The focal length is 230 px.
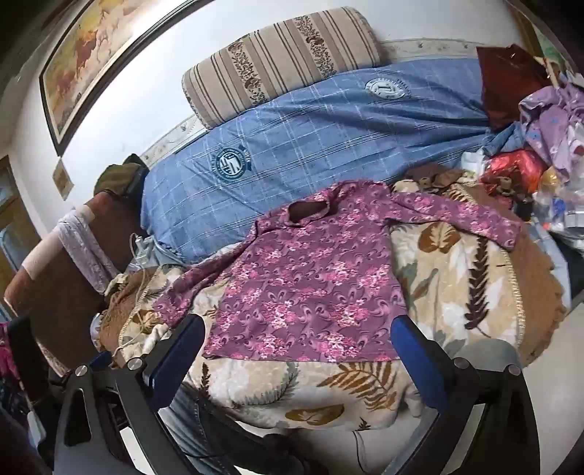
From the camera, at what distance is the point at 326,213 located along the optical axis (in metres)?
0.637

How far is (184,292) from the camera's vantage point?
0.587 meters

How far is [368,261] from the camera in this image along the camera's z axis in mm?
411

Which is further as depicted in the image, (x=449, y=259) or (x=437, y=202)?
(x=437, y=202)

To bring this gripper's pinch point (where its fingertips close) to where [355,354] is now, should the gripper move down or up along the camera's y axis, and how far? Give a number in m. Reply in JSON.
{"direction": "down", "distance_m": 0.123}

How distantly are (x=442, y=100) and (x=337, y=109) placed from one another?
357 millimetres

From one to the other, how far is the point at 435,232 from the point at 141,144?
4.352 feet

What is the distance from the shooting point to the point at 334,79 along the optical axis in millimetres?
575

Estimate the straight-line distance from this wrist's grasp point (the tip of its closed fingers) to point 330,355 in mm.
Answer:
243

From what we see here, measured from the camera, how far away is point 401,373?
0.923 feet

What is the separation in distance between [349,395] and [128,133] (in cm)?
143.3

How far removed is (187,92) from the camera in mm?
637

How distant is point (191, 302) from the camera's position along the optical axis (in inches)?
22.70

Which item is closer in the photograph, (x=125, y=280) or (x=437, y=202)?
(x=437, y=202)

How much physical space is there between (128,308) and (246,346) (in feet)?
1.531

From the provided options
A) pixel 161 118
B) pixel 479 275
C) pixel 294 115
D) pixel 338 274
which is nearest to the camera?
pixel 479 275

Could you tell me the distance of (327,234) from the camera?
607mm

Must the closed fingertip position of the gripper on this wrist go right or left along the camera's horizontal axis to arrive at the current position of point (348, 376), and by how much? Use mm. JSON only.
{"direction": "right", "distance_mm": 84}

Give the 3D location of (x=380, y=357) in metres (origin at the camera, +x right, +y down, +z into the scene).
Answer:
(0.125, 0.161, 0.292)

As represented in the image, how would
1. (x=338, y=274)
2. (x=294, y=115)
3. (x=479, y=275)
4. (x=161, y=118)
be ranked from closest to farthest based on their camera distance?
(x=479, y=275)
(x=338, y=274)
(x=294, y=115)
(x=161, y=118)

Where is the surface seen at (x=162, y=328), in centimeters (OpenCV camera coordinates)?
(-38.8, 22.8, 54.0)

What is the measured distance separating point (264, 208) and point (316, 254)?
262 millimetres

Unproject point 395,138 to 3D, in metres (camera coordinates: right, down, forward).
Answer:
(0.299, -0.334, 0.569)

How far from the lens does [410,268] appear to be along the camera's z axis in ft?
1.312

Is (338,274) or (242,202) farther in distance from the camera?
(242,202)

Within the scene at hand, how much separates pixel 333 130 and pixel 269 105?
23.0 centimetres

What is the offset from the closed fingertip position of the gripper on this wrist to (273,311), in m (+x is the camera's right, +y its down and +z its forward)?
(-0.048, 0.087, 0.311)
